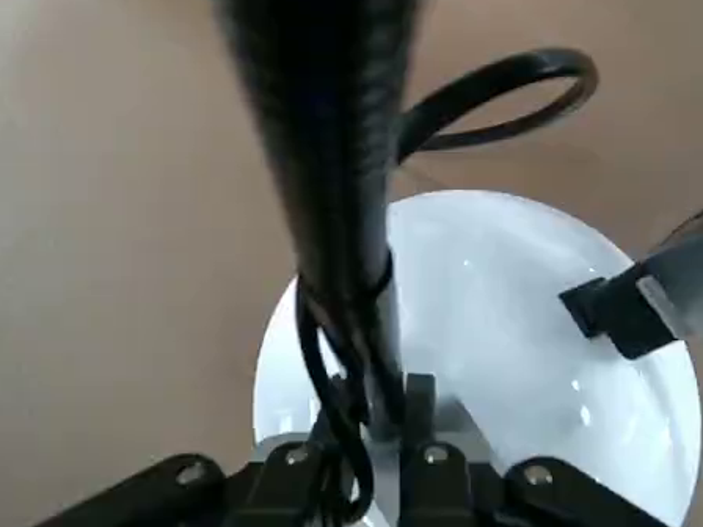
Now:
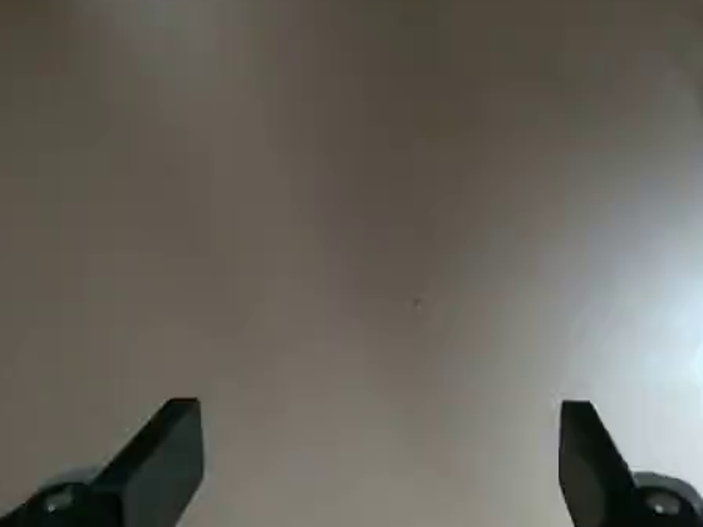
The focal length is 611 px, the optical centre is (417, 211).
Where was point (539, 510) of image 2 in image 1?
out of view
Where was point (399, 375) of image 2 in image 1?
out of view
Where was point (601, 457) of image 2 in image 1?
on the gripper
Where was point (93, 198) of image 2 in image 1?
out of view
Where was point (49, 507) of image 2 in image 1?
on the gripper
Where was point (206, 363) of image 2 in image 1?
out of view
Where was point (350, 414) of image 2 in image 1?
out of view
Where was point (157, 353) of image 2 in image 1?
out of view
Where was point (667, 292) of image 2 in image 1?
out of view
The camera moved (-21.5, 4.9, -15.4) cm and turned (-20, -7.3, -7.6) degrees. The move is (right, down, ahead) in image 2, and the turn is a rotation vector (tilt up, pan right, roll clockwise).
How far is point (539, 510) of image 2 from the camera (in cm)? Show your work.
In image 1: out of view, so can't triangulate
Estimated depth ~ 33.2 cm
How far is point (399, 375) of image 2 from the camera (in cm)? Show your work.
In image 1: out of view, so can't triangulate
Estimated depth ~ 34.5 cm
